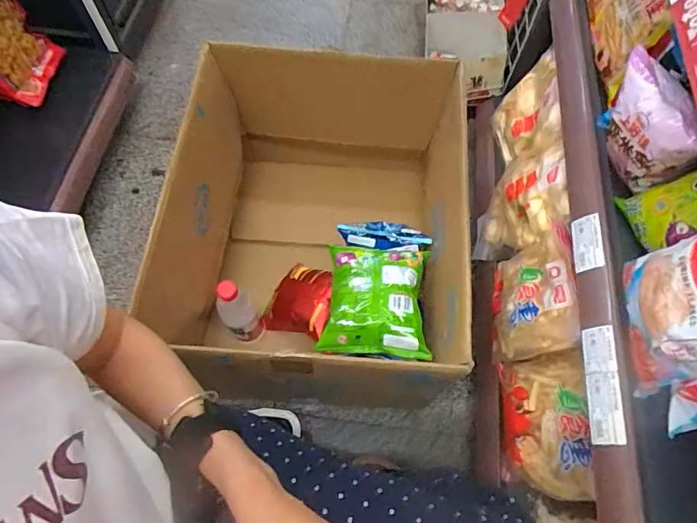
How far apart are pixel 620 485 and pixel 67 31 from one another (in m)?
1.482

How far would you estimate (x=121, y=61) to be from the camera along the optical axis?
3.868ft

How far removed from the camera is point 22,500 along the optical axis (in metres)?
0.231

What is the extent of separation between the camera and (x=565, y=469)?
0.647 meters

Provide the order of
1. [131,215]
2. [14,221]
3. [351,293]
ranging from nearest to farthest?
[14,221], [351,293], [131,215]

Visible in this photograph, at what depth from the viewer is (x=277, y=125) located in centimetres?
103.6

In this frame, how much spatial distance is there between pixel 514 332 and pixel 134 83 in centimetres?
109.6

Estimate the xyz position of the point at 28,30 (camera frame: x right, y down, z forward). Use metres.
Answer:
(-0.710, -0.513, 1.045)

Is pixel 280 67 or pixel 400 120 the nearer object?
pixel 280 67

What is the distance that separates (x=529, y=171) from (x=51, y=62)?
1061 millimetres

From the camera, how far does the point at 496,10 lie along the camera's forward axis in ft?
3.569

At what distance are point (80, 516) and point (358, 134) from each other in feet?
2.966

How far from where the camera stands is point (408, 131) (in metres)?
1.016

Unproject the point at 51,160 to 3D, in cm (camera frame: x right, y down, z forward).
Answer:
(-67.5, -23.0, 107.1)

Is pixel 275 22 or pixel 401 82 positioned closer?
pixel 401 82

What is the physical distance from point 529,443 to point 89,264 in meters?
0.626

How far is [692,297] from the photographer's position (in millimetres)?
441

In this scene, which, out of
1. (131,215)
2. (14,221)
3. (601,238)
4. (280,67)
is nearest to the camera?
(14,221)

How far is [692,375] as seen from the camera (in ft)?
1.518

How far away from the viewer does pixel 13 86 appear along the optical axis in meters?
1.004

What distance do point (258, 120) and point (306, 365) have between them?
2.062ft

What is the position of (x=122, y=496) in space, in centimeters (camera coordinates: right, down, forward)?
(-13.7, 14.2, 28.5)

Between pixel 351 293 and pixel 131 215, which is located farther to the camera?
pixel 131 215
